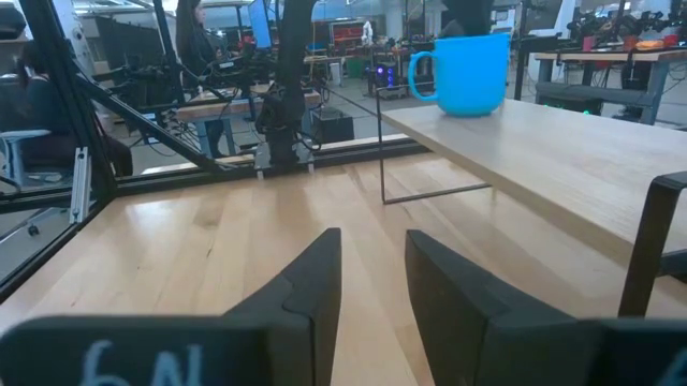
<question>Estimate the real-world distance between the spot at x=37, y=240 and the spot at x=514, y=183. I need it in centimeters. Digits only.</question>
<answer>69.7</answer>
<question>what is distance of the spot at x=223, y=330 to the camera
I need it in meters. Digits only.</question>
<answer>0.034</answer>
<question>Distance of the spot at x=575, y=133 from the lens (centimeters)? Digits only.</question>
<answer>36.9</answer>
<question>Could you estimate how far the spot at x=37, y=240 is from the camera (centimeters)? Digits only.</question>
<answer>55.6</answer>
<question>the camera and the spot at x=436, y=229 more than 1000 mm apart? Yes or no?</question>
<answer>No.</answer>
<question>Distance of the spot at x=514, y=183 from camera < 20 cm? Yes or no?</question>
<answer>No.</answer>
